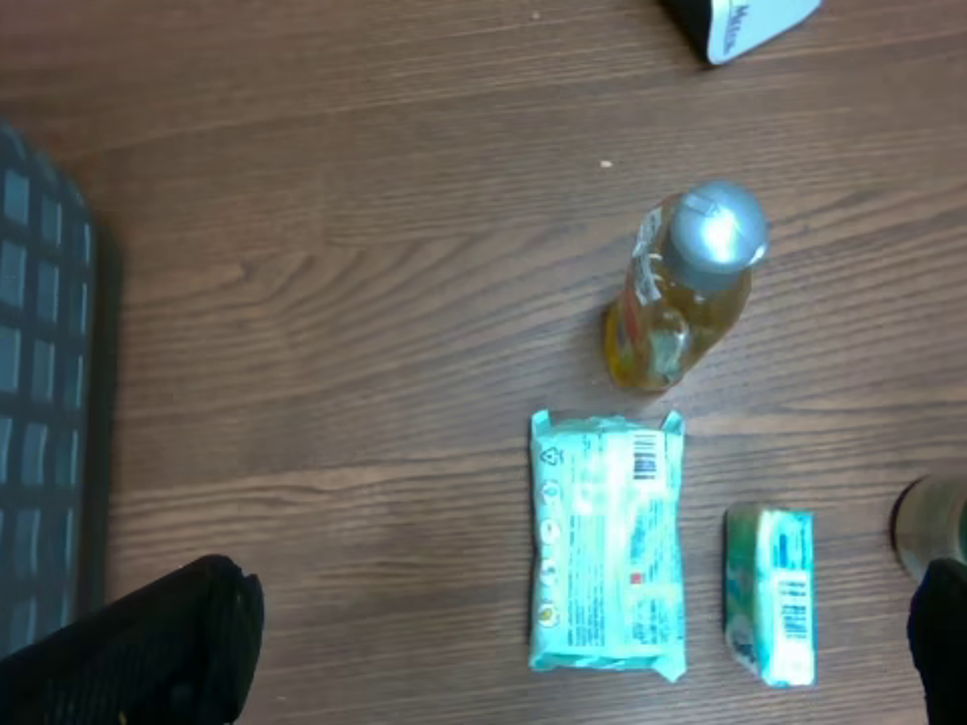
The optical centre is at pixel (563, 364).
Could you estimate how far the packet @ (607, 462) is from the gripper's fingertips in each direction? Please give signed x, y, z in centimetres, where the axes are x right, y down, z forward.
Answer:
2.3, 1.5, 23.0
